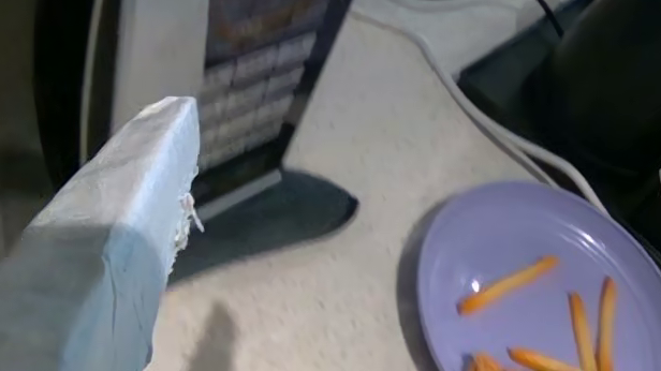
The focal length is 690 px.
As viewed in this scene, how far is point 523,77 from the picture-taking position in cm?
55.1

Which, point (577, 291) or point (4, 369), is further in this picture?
point (577, 291)

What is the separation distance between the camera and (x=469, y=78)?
53.4 cm

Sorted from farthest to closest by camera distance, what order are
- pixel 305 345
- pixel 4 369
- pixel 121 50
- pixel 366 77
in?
pixel 366 77 → pixel 305 345 → pixel 121 50 → pixel 4 369

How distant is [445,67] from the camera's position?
56.4cm

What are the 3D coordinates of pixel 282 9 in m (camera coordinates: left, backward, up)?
(0.018, -0.262, 0.067)

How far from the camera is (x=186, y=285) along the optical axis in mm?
403

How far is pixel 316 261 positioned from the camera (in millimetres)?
436

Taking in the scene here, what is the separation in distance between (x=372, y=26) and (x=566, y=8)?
189mm

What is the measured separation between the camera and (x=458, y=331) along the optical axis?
0.43 metres

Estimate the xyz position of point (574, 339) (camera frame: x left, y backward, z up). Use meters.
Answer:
(-0.158, -0.444, -0.100)

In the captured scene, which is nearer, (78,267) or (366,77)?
(78,267)

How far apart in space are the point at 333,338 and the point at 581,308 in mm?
169

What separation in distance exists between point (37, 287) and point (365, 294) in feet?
1.18

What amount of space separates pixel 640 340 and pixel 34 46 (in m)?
0.40

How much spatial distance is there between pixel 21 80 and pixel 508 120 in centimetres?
38.5

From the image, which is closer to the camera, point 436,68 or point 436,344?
point 436,344

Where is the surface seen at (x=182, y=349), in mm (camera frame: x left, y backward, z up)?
(80, -384, -89)

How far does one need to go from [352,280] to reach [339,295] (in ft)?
0.05

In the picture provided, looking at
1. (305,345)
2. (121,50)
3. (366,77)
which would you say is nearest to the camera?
(121,50)

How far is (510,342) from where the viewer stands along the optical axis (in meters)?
0.43

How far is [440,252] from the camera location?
43.8cm

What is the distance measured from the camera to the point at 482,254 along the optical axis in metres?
0.46
